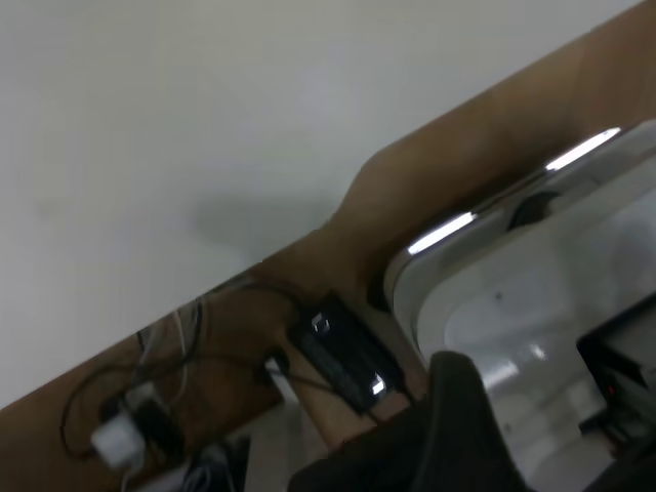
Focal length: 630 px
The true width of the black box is 5 inches.
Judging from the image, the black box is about 10 inches long.
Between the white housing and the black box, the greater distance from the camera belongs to the black box.
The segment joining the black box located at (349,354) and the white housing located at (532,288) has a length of 26 inches.
